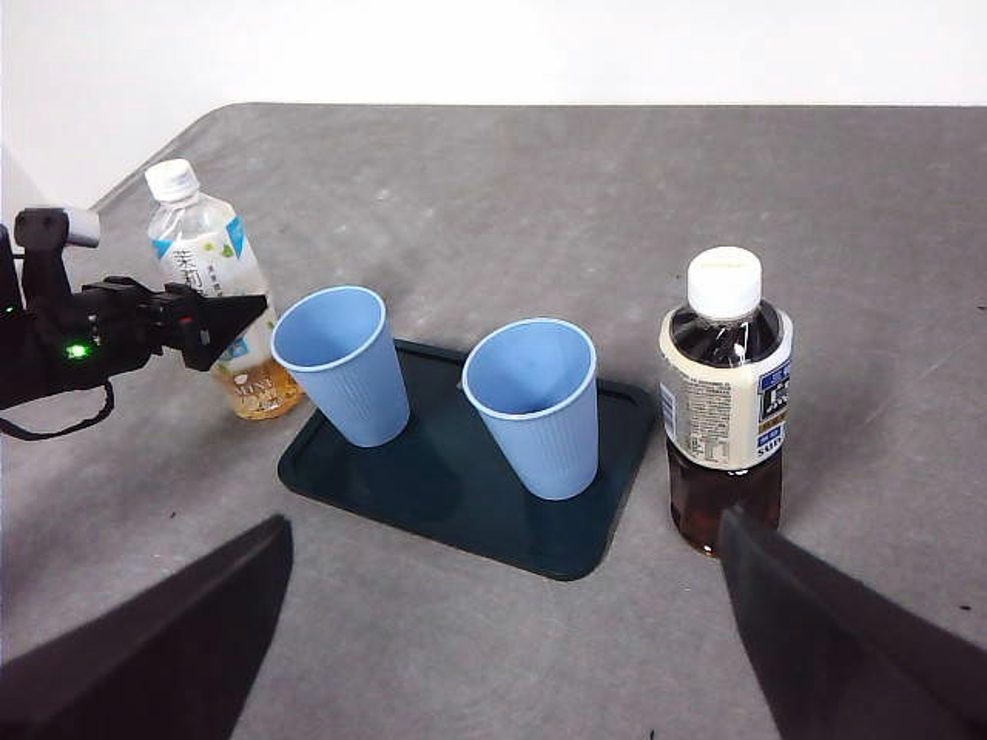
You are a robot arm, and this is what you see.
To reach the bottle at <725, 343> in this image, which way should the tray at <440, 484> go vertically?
up
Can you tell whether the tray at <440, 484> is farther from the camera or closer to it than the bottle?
farther
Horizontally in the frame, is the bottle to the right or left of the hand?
right
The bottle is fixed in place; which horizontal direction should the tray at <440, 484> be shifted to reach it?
right
